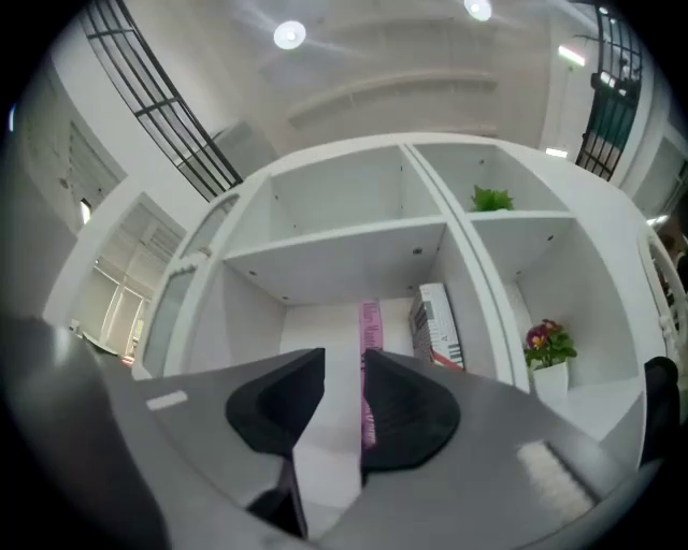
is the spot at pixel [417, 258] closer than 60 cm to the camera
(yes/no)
Yes
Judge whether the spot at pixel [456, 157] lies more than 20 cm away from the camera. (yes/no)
Yes
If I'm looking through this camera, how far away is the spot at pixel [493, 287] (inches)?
Its depth is about 5.2 in.
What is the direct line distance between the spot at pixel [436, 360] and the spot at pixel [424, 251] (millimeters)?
157 mm
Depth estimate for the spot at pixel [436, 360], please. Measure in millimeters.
Roughly 171 mm.
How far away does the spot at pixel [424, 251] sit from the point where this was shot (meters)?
Somewhere near 0.240 m.
